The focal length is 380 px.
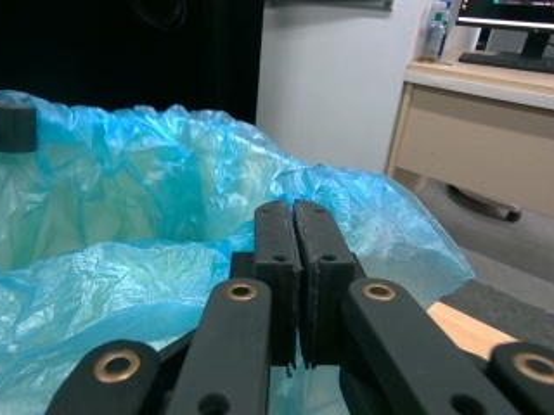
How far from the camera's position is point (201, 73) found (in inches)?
63.24

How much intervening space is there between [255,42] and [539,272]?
1.456 m

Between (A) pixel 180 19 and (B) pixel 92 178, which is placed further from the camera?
(A) pixel 180 19

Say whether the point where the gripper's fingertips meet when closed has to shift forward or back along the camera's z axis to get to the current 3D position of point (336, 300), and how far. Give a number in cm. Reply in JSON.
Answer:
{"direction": "back", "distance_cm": 3.2}

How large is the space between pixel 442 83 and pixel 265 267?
147.1 centimetres

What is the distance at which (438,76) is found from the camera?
134.9 centimetres

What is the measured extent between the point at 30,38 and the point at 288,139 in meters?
1.133

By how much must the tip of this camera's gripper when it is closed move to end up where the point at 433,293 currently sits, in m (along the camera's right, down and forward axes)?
(0.057, 0.024, 0.033)

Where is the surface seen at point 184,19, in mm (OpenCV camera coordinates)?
(-379, -767, 1510)

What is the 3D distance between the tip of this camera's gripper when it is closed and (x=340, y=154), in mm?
1656

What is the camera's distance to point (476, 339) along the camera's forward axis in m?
0.489

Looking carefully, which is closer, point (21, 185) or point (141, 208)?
point (21, 185)

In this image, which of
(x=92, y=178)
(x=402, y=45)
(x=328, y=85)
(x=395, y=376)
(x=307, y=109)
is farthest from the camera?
(x=307, y=109)

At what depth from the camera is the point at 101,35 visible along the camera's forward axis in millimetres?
1285

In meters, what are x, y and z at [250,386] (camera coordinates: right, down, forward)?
(-0.004, 0.024, 0.050)

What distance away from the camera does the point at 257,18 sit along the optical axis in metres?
1.428

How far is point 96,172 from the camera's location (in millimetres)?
213

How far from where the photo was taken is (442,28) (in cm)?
135.5

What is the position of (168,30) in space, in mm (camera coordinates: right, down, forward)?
(-436, -714, 1484)

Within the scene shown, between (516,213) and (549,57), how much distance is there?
2.298 ft

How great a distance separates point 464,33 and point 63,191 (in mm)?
2015

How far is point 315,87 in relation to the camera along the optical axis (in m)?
1.667

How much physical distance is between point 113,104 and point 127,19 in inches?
12.28

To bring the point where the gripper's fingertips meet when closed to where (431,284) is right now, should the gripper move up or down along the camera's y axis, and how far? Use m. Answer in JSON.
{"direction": "down", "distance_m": 0.021}

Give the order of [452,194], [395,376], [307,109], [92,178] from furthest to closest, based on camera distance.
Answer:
[452,194], [307,109], [92,178], [395,376]

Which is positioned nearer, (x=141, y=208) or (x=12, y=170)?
(x=12, y=170)

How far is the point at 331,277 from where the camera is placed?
3.15 inches
